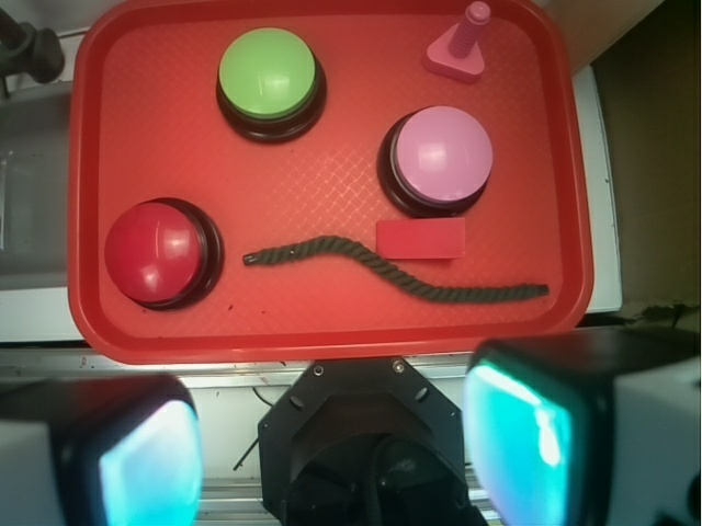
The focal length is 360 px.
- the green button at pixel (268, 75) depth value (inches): 10.0
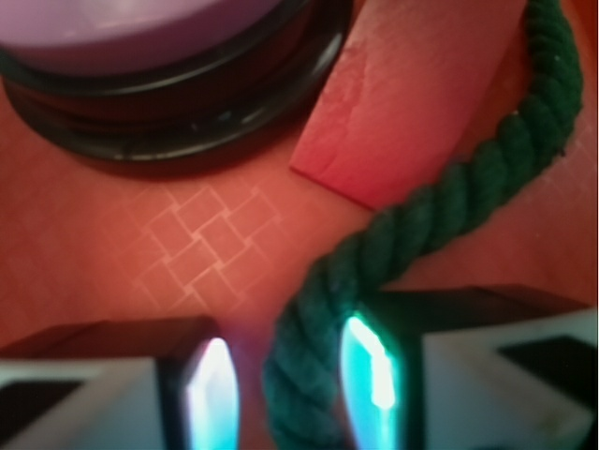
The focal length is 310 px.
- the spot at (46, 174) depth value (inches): 3.8
